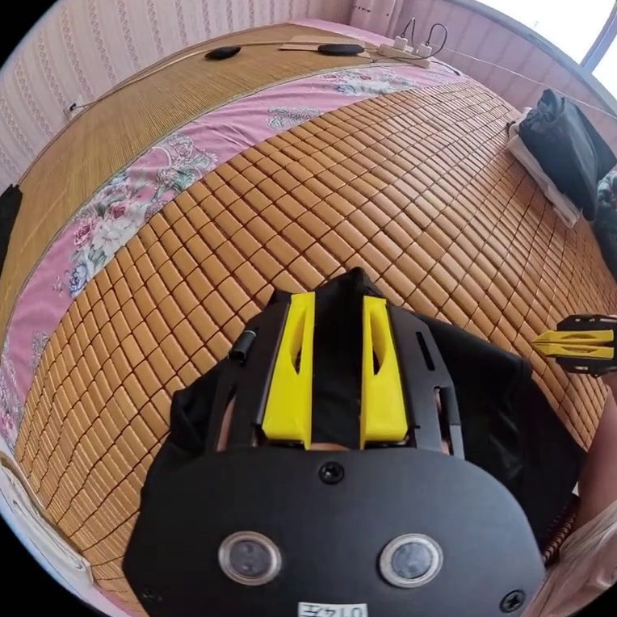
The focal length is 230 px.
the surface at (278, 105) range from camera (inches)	13.4
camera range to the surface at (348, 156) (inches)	11.9
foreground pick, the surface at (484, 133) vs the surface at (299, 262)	surface at (299, 262)
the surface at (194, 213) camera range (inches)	10.9
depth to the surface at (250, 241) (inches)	10.4
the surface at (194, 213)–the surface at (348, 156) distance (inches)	9.6
